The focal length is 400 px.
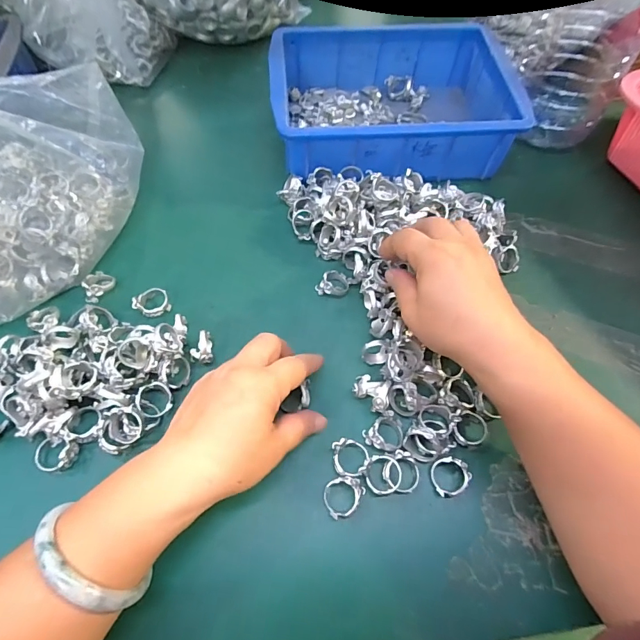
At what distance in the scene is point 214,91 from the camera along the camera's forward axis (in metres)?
0.51

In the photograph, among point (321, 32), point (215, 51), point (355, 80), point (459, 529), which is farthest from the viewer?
point (215, 51)

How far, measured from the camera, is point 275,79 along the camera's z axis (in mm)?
394

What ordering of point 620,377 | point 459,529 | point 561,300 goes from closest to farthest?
point 459,529 → point 620,377 → point 561,300

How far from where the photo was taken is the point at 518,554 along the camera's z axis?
0.27 m

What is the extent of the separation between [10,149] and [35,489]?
0.29m

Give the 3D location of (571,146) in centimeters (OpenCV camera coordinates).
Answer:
(28.2, -19.5, 44.7)

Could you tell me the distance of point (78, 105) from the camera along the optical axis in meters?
0.39

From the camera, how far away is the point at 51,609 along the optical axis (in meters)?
0.19

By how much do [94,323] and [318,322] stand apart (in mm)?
185

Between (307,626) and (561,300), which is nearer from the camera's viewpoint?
(307,626)

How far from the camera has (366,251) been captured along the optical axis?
35.6 cm

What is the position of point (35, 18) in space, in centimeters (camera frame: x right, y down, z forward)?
(-31.4, -33.2, 43.9)

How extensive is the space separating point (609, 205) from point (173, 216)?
454mm

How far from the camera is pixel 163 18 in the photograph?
51.4cm

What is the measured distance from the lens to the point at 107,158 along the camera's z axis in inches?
15.83

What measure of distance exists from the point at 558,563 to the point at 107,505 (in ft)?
0.92

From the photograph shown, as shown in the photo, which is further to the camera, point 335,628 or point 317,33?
point 317,33

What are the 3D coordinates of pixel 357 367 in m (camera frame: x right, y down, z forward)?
(0.031, 0.039, 0.325)

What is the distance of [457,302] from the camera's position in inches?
9.68

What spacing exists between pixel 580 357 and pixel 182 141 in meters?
0.47

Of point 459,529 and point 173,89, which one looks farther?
point 173,89

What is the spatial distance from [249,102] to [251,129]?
51mm
